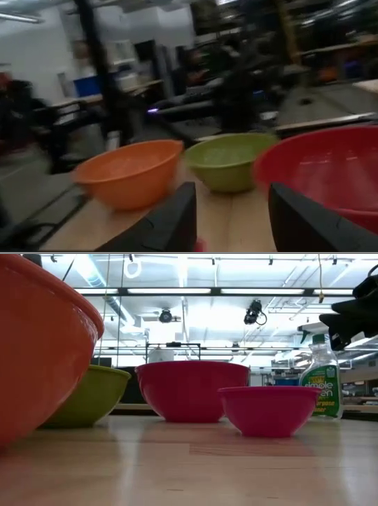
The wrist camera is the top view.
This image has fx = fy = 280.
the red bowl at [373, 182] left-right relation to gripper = right
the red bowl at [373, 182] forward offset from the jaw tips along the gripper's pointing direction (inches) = 10.0
